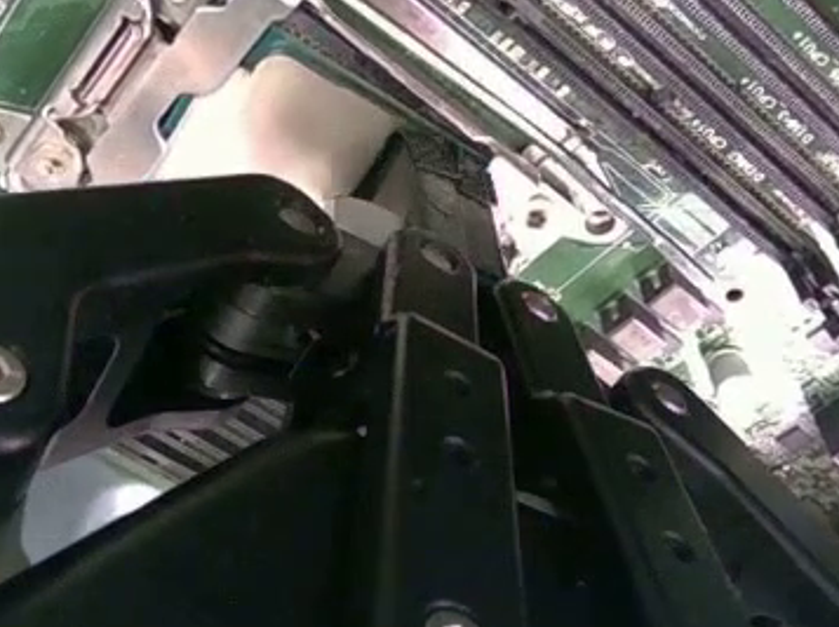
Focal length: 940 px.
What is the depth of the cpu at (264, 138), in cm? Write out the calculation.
True size ≈ 3.0 cm
Edges: (195, 101), (351, 186)
Size in the image = √((351 - 195)² + (186 - 101)²) = 178 px
Distance from the camera = focal length × true size / size in the image = 940 × 3.0 / 178 = 15.8 cm
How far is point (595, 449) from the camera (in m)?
0.092
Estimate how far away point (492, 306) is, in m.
0.124
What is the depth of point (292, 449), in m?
0.081
